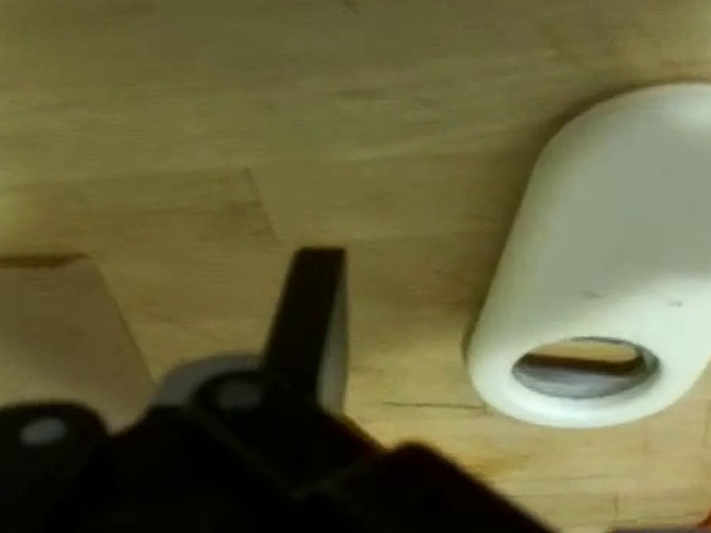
Of point column 575, row 344 and point column 17, row 505, the camera is farther from point column 575, row 344.
The photo places point column 20, row 217 at a depth of 207 millimeters.
Between point column 587, row 175 and point column 410, row 394, the greater distance from the camera belongs to point column 410, row 394.
The depth at point column 102, row 345 is 241 millimeters.
The camera's distance to point column 302, row 348 comes out to 129 millimeters.
